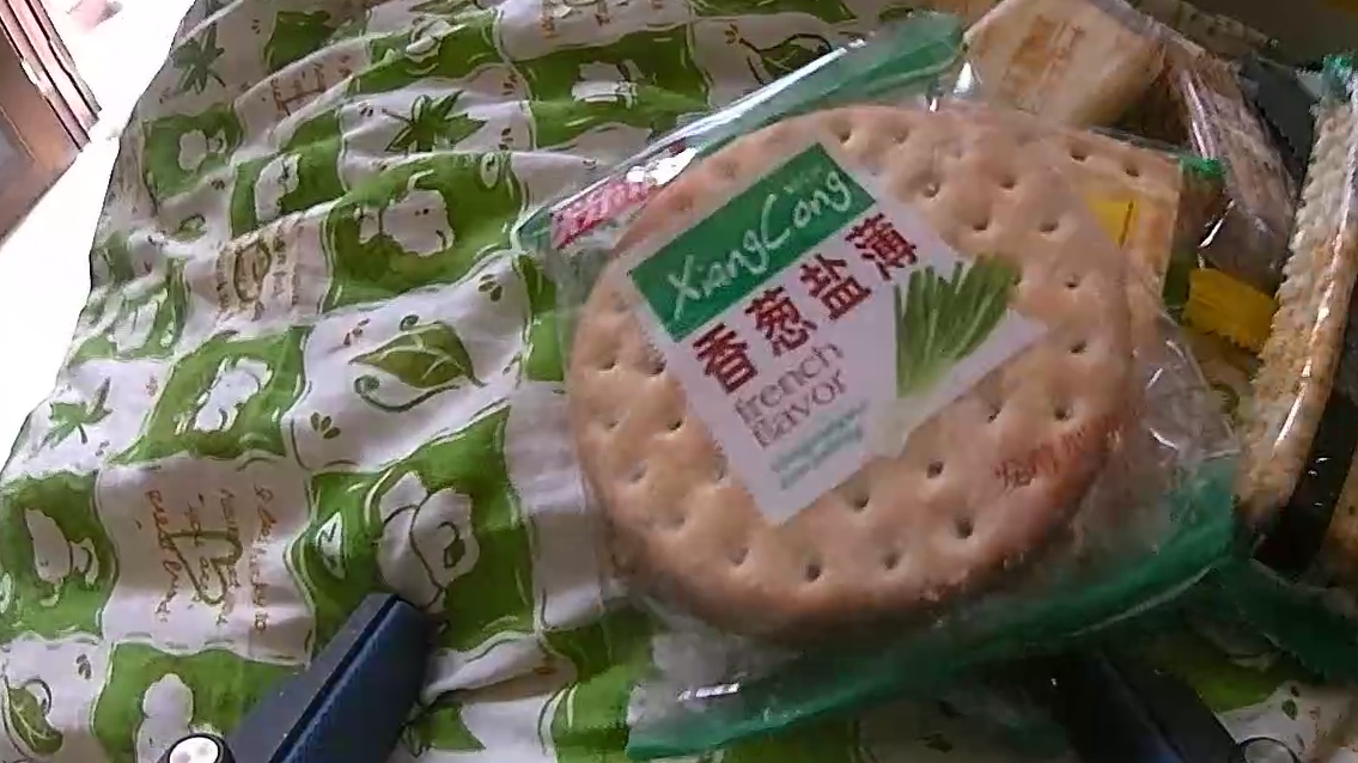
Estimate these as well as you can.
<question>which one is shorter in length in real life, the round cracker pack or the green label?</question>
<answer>the green label</answer>
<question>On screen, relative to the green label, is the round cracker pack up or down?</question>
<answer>down</answer>
